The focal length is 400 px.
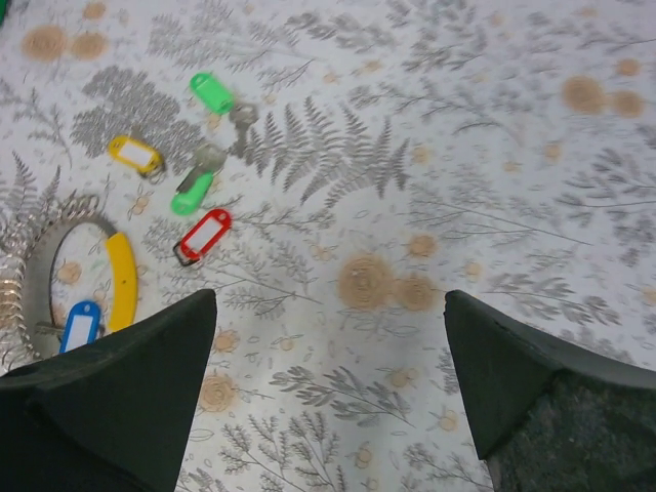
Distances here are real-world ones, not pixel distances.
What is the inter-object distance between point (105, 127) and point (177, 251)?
133mm

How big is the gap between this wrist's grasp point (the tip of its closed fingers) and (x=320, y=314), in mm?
166

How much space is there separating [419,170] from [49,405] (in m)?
0.32

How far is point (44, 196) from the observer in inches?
13.04

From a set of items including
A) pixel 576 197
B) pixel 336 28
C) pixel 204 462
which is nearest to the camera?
pixel 204 462

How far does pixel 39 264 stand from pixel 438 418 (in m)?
0.33

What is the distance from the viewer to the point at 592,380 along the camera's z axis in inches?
2.73

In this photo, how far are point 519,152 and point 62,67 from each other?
41.5cm

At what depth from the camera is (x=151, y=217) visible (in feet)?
1.08

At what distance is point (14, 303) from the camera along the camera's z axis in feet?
1.02

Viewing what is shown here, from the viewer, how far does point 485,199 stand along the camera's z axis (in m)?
0.34

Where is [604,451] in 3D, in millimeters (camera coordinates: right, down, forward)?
(44, 32, 64)

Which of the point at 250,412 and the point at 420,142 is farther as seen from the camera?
the point at 420,142

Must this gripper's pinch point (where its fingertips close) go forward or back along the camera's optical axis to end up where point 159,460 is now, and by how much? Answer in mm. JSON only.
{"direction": "back", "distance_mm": 47}

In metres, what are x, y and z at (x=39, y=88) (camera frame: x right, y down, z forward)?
(-0.260, -0.144, 0.354)

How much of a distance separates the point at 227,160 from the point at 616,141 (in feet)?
1.11

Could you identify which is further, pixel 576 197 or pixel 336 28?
pixel 336 28

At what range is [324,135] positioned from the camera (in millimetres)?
347

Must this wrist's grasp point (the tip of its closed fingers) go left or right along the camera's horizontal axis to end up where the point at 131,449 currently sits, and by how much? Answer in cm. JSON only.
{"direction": "left", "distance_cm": 4.4}

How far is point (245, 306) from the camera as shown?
1.027 feet

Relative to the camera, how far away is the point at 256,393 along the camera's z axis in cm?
29.9

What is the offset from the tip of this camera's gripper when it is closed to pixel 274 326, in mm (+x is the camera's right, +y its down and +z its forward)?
(-44, 40, 161)

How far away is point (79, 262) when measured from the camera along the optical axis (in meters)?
0.32

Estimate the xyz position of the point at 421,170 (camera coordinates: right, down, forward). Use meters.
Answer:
(0.076, -0.068, 0.340)

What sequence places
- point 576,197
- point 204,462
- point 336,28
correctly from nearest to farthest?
1. point 204,462
2. point 576,197
3. point 336,28

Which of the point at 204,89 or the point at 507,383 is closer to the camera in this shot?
the point at 507,383

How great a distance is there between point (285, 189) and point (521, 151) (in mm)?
206
